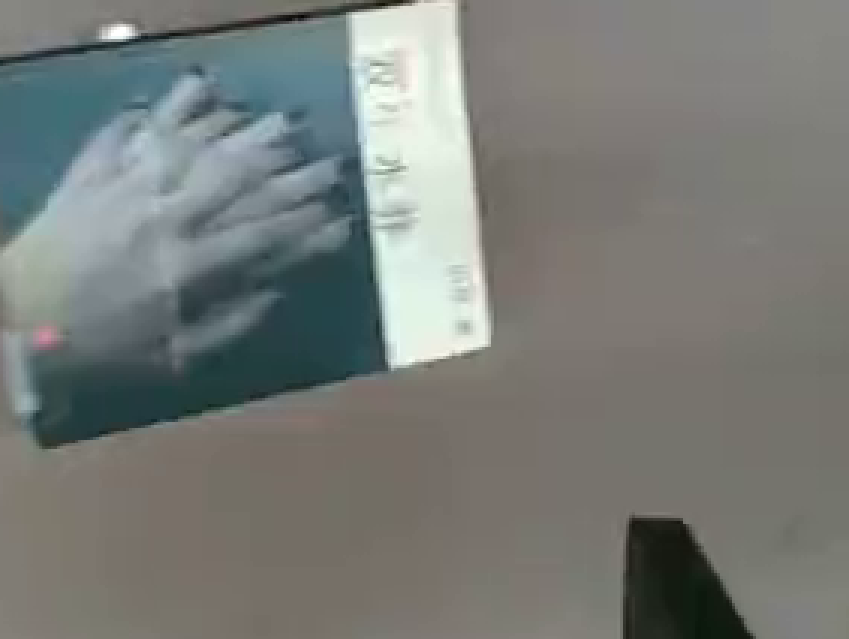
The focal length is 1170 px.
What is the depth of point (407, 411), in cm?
56.7
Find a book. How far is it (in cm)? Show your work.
Location: (227, 221)
Endpoints: (208, 27), (260, 397)
Apparent size = sqrt((260 - 208)^2 + (397 - 27)^2) = 374 px
Real size: about 16.3 cm
Distance from the camera = focal length * real size / apparent size = 1170 * 16.3 / 374 = 51.0 cm
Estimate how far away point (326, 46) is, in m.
0.502
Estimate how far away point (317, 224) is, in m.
0.514
